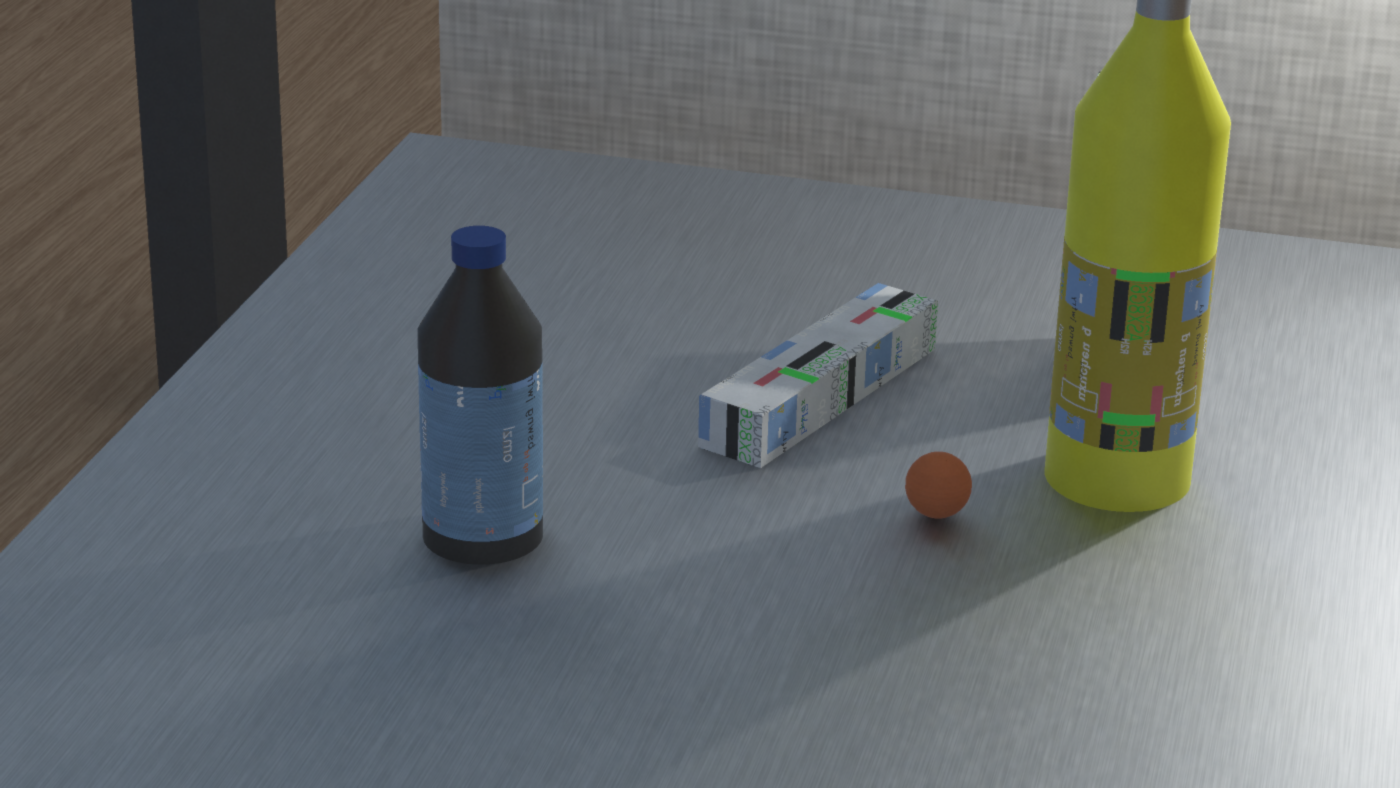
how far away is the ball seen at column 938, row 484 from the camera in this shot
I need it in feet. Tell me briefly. Estimated at 5.4 feet.
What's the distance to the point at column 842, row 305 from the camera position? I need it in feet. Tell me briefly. 6.1 feet from the camera.
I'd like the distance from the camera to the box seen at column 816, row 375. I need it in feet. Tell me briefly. Estimated at 5.8 feet.
